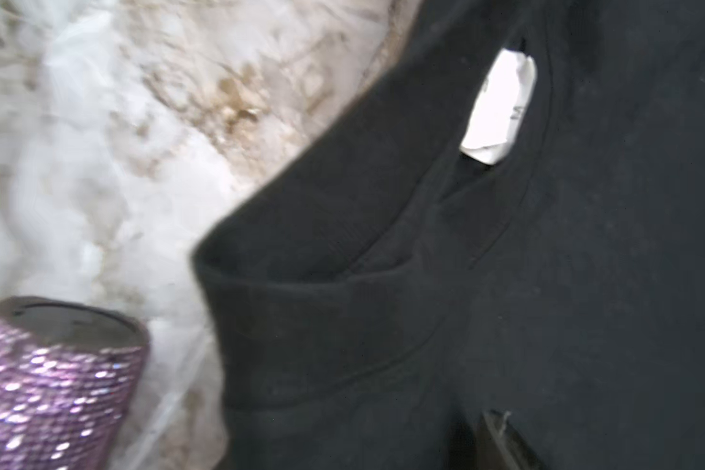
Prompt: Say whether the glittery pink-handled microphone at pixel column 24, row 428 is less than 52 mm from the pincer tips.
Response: Nope.

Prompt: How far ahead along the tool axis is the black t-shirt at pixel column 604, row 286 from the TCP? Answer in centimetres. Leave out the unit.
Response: 2.9

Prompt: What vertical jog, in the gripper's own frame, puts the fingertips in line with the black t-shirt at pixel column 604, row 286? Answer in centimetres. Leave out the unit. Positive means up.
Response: +2.7

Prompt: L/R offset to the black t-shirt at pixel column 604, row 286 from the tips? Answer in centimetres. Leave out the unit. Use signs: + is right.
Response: +7.4

